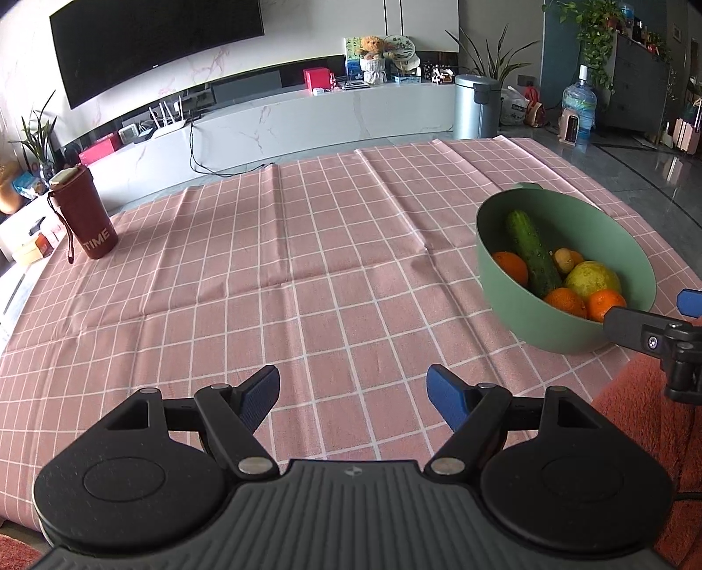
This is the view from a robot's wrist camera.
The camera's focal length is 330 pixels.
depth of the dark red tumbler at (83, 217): 389 millimeters
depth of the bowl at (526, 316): 230 millimeters
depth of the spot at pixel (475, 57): 1609 millimeters
